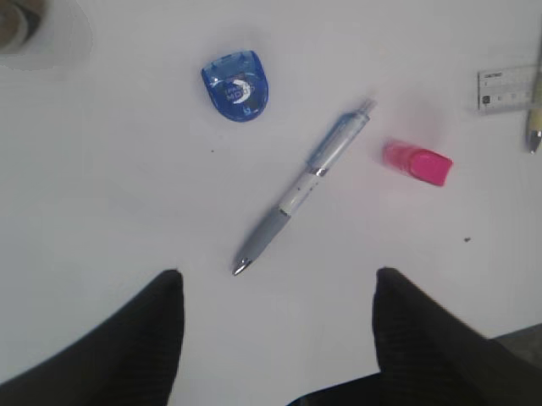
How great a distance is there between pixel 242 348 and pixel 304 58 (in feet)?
0.681

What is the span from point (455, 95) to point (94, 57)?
235mm

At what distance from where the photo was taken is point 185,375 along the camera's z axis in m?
0.302

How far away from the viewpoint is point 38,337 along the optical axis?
0.283 meters

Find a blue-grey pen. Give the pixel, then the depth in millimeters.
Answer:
[301, 186], 277 millimeters

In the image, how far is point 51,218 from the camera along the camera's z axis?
0.268m

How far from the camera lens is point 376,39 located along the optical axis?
27.3 cm

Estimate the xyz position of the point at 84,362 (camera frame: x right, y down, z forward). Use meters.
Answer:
(-0.033, 0.030, 0.073)

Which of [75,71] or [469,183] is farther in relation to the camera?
[469,183]

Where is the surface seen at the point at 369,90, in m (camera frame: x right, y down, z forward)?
(0.065, -0.066, 0.278)

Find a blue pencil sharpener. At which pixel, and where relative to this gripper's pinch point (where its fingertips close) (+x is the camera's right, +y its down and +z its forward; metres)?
[237, 85], offset (-0.023, -0.093, 0.127)

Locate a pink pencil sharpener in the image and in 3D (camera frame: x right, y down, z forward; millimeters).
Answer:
(417, 163), at (90, -15, 256)

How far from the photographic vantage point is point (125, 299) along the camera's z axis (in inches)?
11.23

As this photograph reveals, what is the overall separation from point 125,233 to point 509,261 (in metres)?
0.281

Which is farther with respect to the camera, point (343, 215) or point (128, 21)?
point (343, 215)

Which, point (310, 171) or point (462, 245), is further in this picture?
point (462, 245)

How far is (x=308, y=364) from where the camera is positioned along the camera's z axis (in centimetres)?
31.4

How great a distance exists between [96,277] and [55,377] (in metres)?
0.228

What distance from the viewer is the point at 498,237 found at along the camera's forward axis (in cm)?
31.3

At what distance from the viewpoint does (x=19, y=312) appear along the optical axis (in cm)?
27.8
